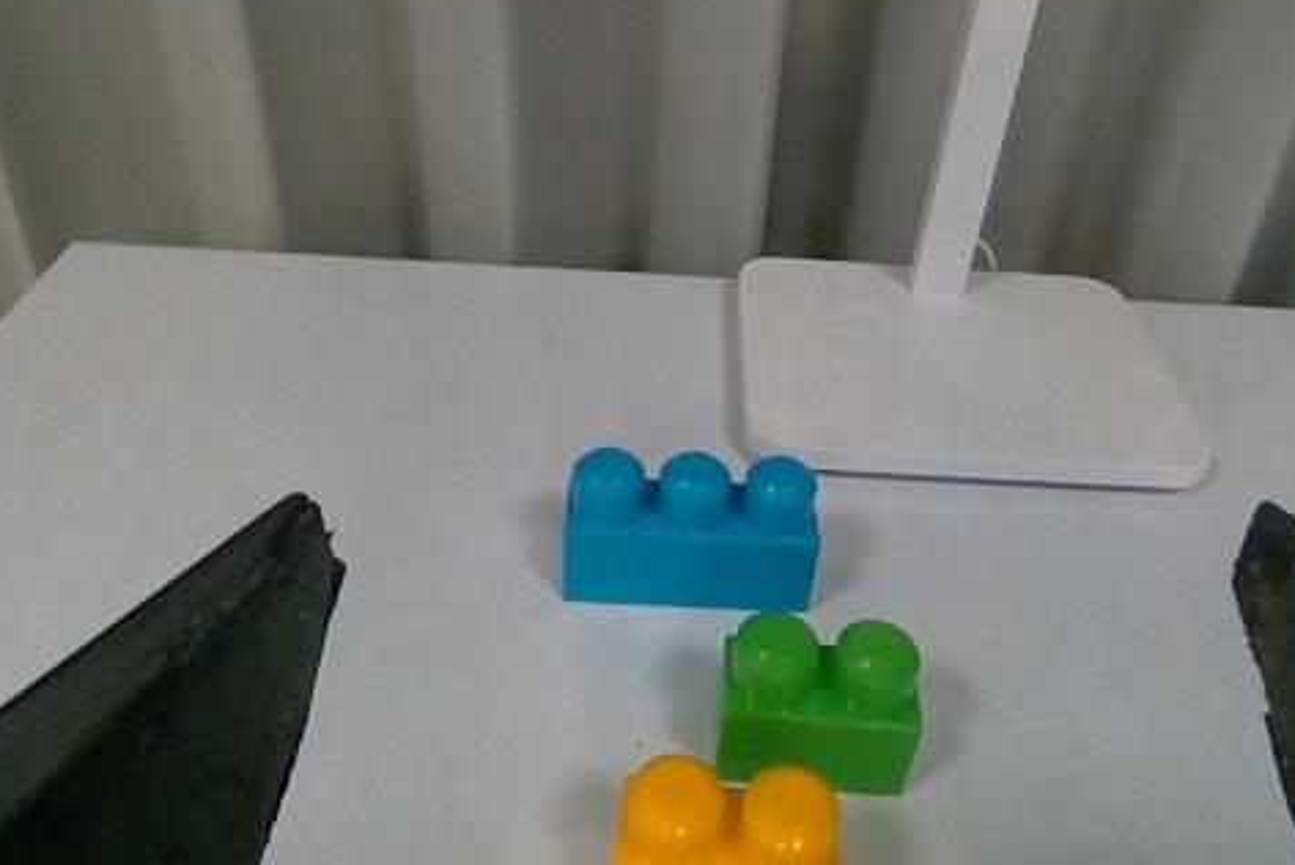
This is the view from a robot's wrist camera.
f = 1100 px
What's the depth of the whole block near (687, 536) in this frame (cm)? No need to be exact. 40 centimeters
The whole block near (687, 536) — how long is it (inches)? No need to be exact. 4 inches
